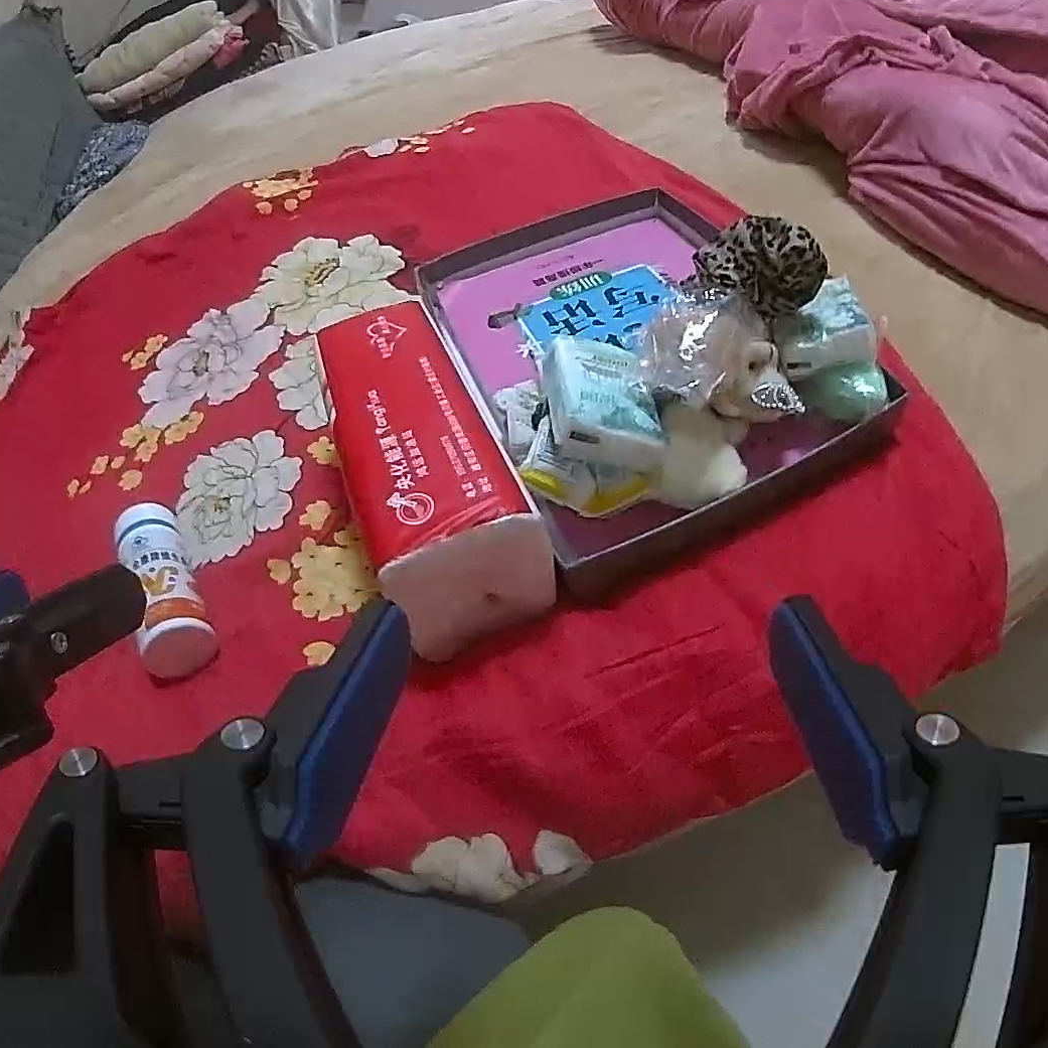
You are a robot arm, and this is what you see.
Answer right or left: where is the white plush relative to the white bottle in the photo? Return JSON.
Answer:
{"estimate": "right"}
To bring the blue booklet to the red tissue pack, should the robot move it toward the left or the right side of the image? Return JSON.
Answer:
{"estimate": "left"}
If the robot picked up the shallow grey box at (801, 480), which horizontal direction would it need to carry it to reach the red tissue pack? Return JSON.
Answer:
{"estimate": "left"}
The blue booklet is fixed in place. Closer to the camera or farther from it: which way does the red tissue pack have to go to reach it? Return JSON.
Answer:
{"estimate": "farther"}
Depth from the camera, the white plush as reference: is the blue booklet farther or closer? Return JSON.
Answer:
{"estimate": "farther"}
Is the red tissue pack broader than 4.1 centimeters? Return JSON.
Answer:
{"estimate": true}
